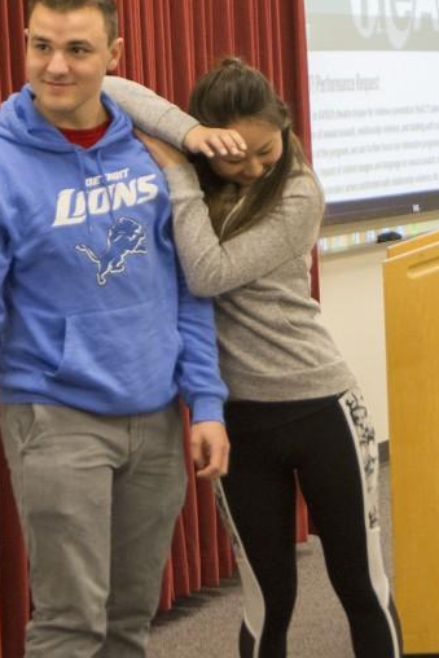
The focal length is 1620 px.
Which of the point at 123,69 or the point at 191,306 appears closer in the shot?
the point at 191,306

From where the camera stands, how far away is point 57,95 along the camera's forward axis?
253 cm

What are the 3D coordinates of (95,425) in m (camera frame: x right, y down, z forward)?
(-0.19, 0.15, 2.56)

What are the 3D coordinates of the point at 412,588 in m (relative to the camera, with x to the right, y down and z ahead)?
(0.41, 0.55, 3.44)

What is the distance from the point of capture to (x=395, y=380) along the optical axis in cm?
341

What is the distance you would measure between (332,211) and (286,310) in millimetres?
2860

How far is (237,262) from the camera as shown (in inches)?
104

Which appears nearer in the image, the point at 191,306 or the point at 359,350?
the point at 191,306

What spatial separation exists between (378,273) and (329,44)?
0.94 m

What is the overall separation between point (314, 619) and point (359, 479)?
1.38 meters

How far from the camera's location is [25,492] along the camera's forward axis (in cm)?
254

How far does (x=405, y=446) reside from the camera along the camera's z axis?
342cm

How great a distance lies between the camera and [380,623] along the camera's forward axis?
2855 millimetres

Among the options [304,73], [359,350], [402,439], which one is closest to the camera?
[402,439]

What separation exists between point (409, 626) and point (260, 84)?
1.36 meters

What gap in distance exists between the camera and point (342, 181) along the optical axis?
5659 mm

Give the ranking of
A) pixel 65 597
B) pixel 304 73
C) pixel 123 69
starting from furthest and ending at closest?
pixel 304 73 > pixel 123 69 > pixel 65 597

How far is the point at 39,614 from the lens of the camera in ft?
8.36

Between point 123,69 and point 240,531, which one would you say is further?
point 123,69

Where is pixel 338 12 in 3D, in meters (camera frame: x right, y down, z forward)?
(0.41, -1.10, 5.57)

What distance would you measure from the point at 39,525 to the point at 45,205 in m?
0.49

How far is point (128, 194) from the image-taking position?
8.54 ft

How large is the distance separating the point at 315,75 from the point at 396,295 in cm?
222
